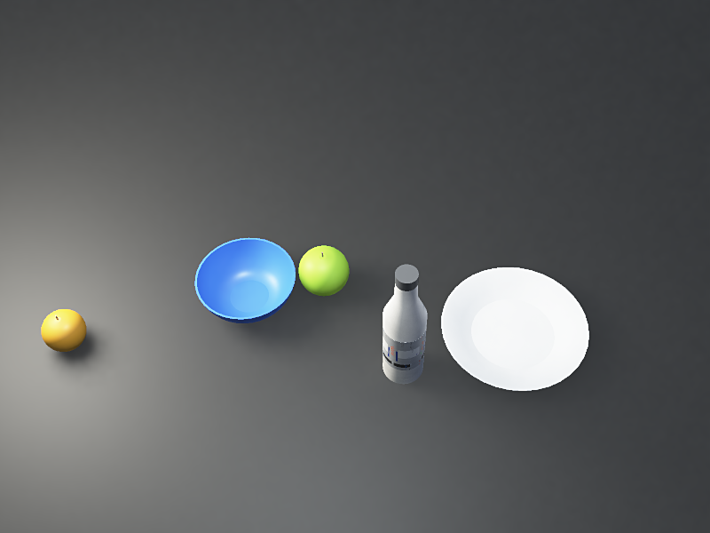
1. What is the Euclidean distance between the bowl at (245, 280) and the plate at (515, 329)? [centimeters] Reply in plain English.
Approximately 43 centimetres.
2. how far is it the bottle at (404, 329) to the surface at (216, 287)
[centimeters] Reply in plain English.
It's about 36 centimetres.
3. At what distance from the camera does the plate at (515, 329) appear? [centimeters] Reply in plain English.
Estimated at 125 centimetres.
